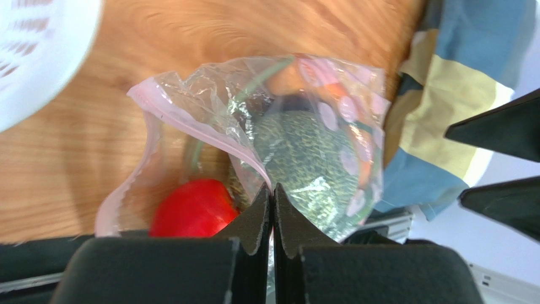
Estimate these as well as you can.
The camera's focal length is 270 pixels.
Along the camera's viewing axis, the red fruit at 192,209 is 21.0 centimetres out.
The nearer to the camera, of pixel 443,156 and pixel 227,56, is pixel 227,56.
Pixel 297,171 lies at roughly 22.9 centimetres from the camera.
